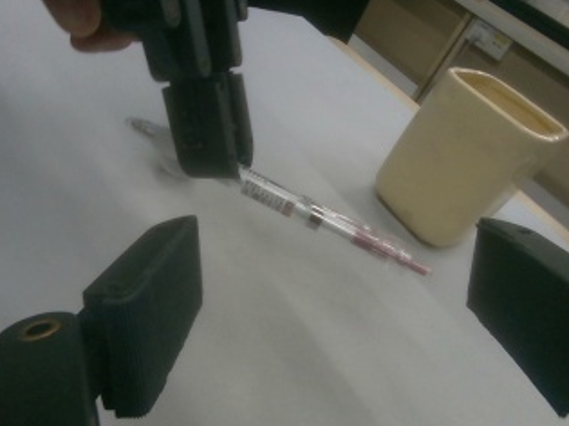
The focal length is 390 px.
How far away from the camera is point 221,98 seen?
147 millimetres

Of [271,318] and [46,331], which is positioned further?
[271,318]

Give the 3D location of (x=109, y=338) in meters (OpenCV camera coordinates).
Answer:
(-0.029, 0.021, 0.066)

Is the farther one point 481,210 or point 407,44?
point 407,44

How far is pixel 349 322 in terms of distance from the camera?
22.2cm

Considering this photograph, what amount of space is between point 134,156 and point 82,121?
0.138ft

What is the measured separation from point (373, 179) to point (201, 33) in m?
0.237

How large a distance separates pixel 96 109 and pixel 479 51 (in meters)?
1.630

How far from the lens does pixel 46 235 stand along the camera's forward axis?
0.628ft

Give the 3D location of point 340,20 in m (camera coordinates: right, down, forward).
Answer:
(0.194, -0.667, 1.350)

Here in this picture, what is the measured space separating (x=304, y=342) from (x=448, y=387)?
0.088 m

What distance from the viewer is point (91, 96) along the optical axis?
0.279m

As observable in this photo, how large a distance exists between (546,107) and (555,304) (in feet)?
5.525

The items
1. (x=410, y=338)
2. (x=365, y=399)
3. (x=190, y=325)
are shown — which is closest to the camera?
(x=190, y=325)

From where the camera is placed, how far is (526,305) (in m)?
0.080

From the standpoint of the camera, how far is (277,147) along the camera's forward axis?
32.4 cm

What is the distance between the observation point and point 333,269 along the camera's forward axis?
0.247 m

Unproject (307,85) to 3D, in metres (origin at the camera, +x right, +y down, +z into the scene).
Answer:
(0.026, -0.142, 0.436)

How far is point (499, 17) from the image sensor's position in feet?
4.543

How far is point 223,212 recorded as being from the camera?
24.7 cm

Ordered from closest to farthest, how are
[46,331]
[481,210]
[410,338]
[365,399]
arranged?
[46,331], [365,399], [410,338], [481,210]

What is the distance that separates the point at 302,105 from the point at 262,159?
4.75 inches

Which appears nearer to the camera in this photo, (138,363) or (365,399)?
(138,363)
